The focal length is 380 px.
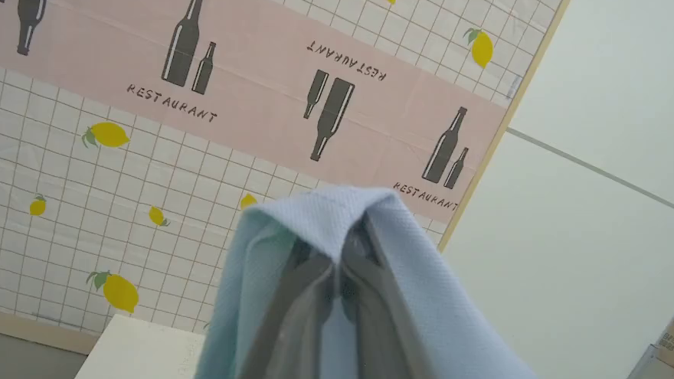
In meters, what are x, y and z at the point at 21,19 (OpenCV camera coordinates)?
(-0.566, -0.306, 0.621)

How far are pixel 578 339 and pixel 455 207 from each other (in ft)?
3.093

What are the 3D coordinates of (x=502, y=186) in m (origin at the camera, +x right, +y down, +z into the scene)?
(0.499, -0.011, 1.135)

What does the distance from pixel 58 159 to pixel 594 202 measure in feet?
4.862

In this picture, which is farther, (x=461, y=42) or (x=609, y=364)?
(x=609, y=364)

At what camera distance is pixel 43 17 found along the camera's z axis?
0.627 metres

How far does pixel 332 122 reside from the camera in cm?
79.0

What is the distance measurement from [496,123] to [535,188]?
40.8 centimetres

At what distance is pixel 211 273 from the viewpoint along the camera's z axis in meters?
0.853

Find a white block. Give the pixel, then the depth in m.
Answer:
[139, 373], 0.737 m

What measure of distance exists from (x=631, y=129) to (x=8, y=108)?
5.311 ft

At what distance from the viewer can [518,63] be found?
32.66 inches

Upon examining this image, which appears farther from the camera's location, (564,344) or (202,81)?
(564,344)

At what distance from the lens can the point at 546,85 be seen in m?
1.058

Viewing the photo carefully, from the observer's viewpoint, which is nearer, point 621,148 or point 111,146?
point 111,146

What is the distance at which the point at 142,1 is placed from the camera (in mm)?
648

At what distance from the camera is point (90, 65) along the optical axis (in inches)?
26.28

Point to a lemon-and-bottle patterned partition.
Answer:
(139,114)

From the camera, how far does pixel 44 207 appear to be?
29.07 inches
